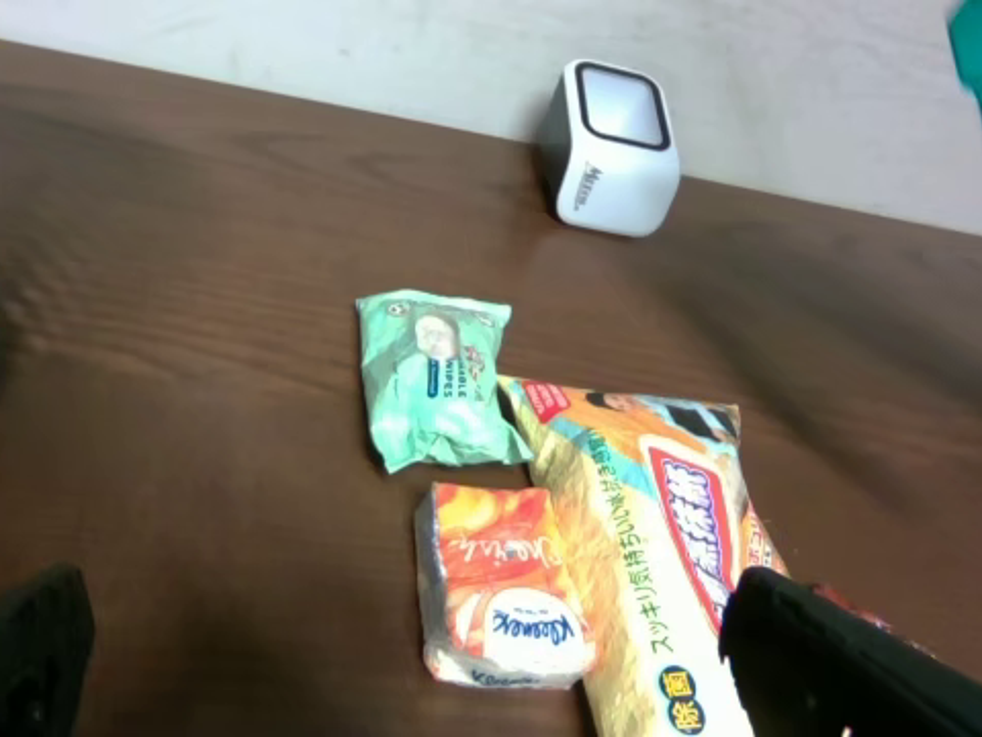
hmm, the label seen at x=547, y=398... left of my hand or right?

Hmm, right.

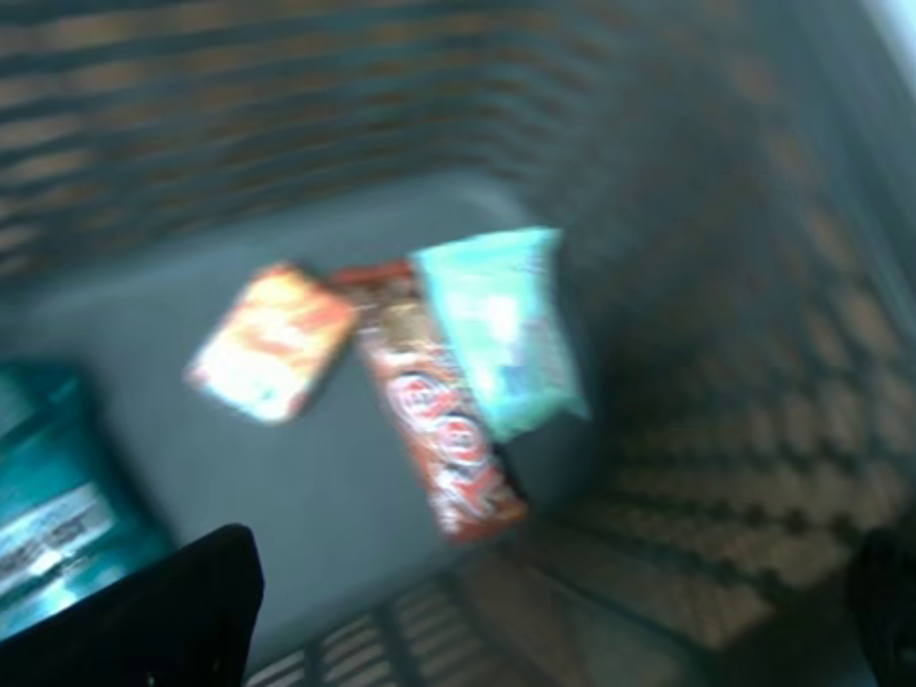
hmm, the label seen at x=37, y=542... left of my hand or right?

Hmm, left.

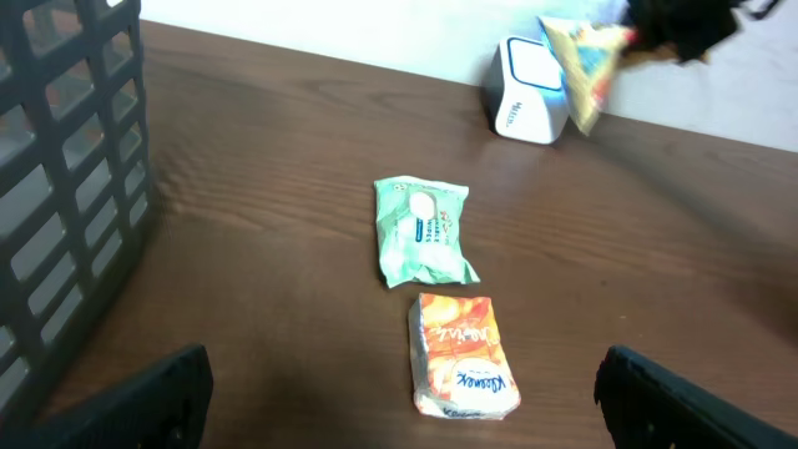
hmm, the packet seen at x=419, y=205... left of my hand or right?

Hmm, right.

